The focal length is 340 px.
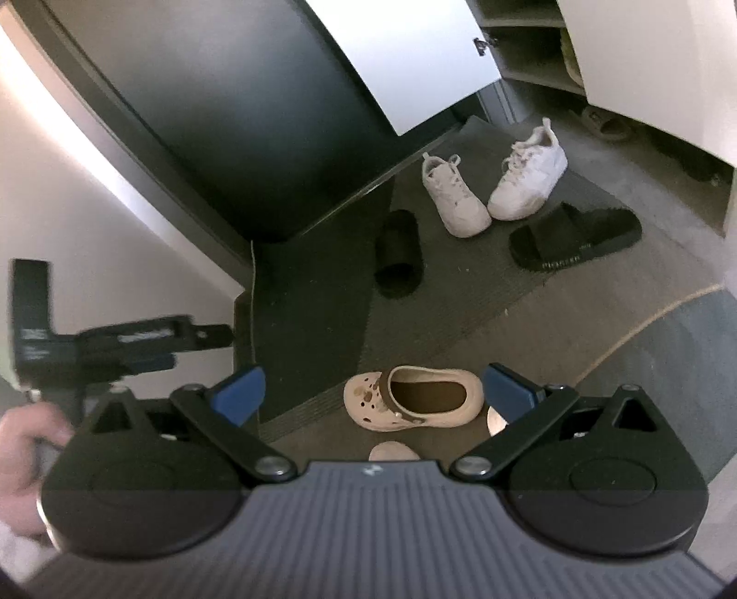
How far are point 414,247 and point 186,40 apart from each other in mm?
928

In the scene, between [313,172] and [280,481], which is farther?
[313,172]

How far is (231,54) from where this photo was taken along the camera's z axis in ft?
2.56

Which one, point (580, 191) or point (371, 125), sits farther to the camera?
point (371, 125)

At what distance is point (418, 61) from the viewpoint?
2.519ft

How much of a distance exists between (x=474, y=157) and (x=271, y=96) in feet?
2.13

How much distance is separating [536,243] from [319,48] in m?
0.84

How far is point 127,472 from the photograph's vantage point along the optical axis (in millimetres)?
45

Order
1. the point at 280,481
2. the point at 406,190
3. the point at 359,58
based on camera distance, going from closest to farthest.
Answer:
the point at 280,481
the point at 359,58
the point at 406,190

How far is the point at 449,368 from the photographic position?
0.56 meters

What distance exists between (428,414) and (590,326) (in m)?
0.31

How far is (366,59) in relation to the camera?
739 millimetres

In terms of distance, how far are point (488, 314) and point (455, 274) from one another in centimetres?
13.3

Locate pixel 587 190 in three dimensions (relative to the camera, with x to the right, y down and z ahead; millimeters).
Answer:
(489, -227, 657)

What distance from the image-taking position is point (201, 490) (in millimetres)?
46

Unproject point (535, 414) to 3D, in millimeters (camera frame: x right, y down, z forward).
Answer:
(39, 31, 73)

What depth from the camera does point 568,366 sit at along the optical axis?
1.589ft

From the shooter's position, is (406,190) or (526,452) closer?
(526,452)

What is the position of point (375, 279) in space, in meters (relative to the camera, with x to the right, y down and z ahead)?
(0.000, -0.021, 0.848)

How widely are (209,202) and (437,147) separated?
0.79m

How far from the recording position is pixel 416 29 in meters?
0.71

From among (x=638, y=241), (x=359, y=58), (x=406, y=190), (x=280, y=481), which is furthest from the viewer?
(x=406, y=190)

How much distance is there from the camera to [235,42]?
76.0cm
